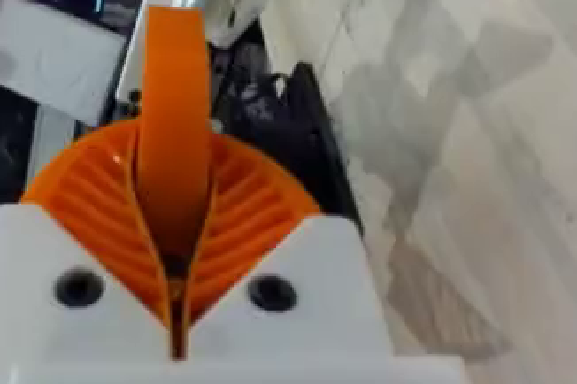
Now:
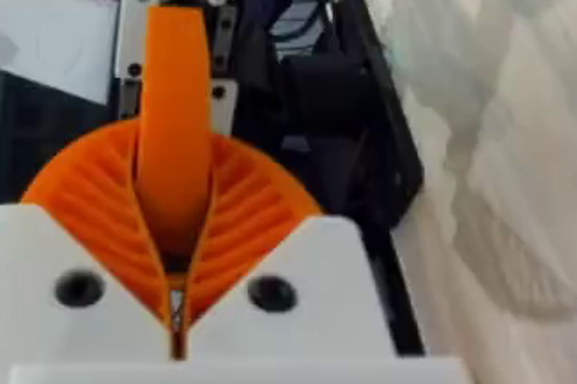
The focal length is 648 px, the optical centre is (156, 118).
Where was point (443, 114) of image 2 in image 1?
[386, 179]
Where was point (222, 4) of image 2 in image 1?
[224, 48]
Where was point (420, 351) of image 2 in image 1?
out of view
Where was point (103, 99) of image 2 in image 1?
[94, 121]
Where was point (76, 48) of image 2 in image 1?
[78, 72]
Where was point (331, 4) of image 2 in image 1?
[284, 79]
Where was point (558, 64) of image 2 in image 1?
[496, 138]
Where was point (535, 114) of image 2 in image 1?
[473, 179]
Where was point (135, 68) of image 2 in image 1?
[135, 94]
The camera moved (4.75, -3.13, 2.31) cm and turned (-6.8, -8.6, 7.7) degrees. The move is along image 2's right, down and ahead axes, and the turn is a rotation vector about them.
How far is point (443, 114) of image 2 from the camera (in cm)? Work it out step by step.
In image 1: (386, 179)
Lens distortion: small
Without the rotation = (386, 179) rotated by (6.8, 8.6, -7.7) degrees = (503, 63)
Parallax in x = 503 − 443 = 60 px
Pixels from centre = 503 − 156 = 347 px
Depth = (focal length × move right − pixels from centre × move ahead) ÷ parallax = (648 × 4.75 − 347 × 2.31) ÷ 60 = (3078 − 801.57) ÷ 60 = 2276.43 ÷ 60 = 37.9 cm
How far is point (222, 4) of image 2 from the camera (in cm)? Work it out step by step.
In image 1: (224, 48)
Lens distortion: small
Without the rotation = (224, 48) rotated by (6.8, 8.6, -7.7) degrees = (311, -50)
Parallax in x = 311 − 222 = 89 px
Pixels from centre = 311 − 156 = 155 px
Depth = (focal length × move right − pixels from centre × move ahead) ÷ parallax = (648 × 4.75 − 155 × 2.31) ÷ 89 = (3078 − 358.05) ÷ 89 = 2719.95 ÷ 89 = 30.6 cm
